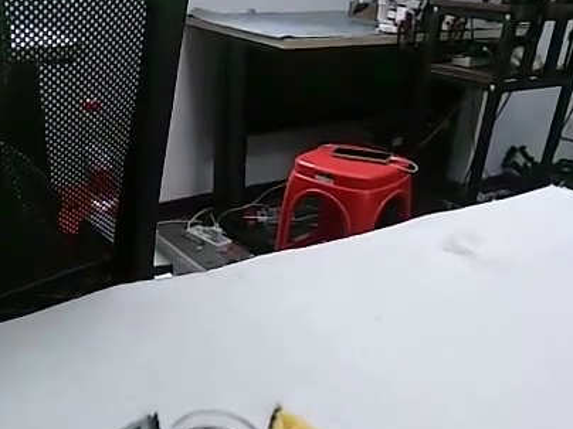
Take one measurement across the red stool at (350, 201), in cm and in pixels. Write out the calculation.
Real size ≈ 34.0 cm
Opposite edges: (286, 195), (410, 207)
Size in the image = √((410 - 286)² + (207 - 195)²) = 125 px
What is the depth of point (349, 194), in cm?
159.3
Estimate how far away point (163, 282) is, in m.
0.408
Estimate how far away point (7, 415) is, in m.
0.294
